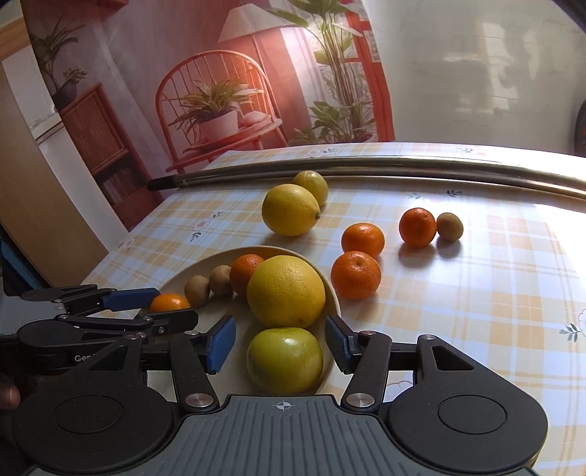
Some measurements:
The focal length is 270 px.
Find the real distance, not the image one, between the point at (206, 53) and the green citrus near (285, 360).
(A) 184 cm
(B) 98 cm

(B) 98 cm

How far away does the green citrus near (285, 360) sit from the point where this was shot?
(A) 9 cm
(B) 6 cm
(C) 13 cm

(C) 13 cm

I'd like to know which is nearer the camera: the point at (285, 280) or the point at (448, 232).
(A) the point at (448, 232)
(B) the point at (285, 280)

(B) the point at (285, 280)

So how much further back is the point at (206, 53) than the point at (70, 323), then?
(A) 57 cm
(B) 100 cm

(A) 57 cm

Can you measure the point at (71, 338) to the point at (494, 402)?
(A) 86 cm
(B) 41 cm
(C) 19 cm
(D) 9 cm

(C) 19 cm

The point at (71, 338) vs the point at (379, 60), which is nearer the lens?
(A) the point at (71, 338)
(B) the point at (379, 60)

(A) the point at (71, 338)

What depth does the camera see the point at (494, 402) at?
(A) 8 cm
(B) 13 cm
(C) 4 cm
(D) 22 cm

(C) 4 cm

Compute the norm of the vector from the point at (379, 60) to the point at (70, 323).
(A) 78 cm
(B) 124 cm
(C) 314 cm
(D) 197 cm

(B) 124 cm

